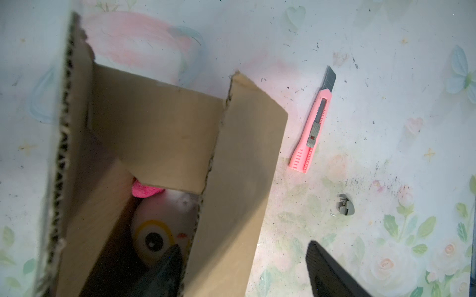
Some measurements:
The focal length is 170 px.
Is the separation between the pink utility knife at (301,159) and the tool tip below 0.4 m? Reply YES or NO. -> YES
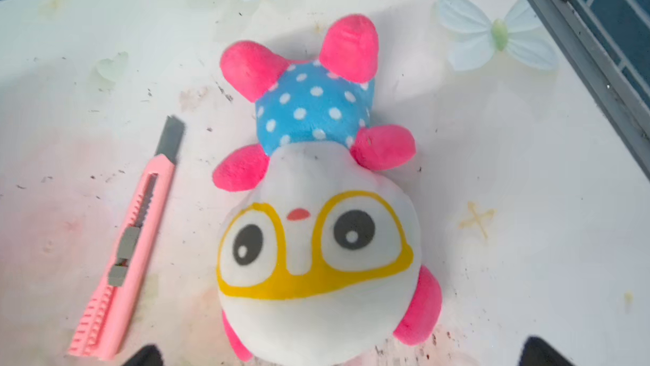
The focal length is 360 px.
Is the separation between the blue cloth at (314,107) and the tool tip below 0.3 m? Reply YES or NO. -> YES
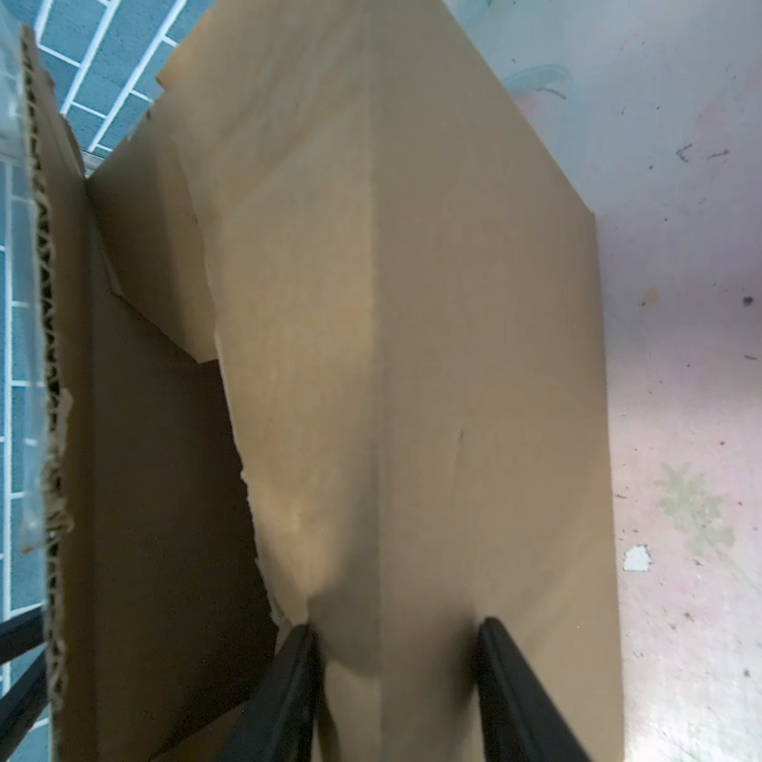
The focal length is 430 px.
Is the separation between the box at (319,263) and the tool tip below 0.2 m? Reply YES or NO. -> YES
